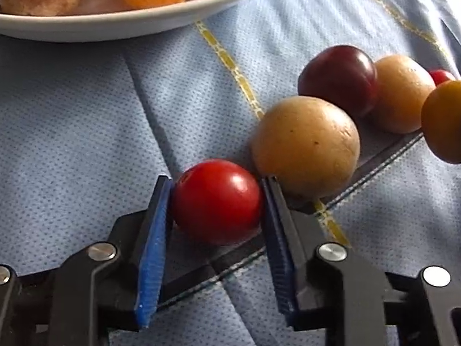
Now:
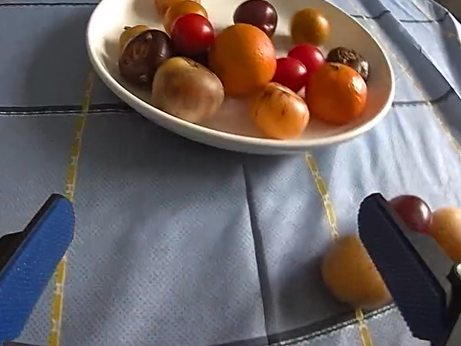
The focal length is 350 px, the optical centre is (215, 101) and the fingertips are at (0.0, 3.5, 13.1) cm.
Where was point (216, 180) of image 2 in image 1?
[95, 83]
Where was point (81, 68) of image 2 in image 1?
out of view
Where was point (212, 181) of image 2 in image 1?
[91, 85]
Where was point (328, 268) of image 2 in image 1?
[262, 155]
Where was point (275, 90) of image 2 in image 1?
out of view
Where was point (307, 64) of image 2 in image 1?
out of view
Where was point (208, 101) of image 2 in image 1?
out of view
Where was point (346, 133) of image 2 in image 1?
out of view
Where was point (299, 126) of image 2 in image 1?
out of view
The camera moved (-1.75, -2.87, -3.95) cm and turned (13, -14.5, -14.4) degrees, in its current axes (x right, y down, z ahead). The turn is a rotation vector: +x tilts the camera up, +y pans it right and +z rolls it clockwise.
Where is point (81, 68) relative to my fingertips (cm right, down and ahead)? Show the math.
Match in image 1: out of view, so can't triangulate
Depth ≈ 27.2 cm
Right of the camera ≈ -11.0 cm
Down from the camera ≈ -2.7 cm
From the fingertips = (right, down, depth) - fingertips = (-11.0, -2.7, 27.2) - (0.0, 3.5, 13.1) = (-11.0, -6.2, 14.1) cm
Between the fingers? no
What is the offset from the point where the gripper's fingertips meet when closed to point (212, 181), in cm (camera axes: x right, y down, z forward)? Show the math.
Match in image 1: (91, 85)
Lens distortion: too large to triangulate
Depth ≈ 20.9 cm
Right of the camera = (x - centre x) · depth / focal length = (212 - 215) · 20.9 / 350 = -0.2 cm
Down from the camera = (y - centre y) · depth / focal length = (181 - 101) · 20.9 / 350 = 4.8 cm
From the fingertips = (right, down, depth) - fingertips = (-0.2, 4.8, 20.9) - (0.0, 3.5, 13.1) = (-0.2, 1.3, 7.8) cm
Between the fingers? no
